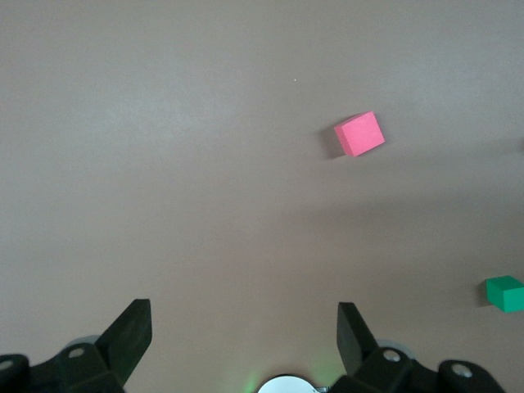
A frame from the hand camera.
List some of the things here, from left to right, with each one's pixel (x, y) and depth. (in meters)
pink cube: [360, 133]; 0.548 m
green cube: [506, 293]; 0.619 m

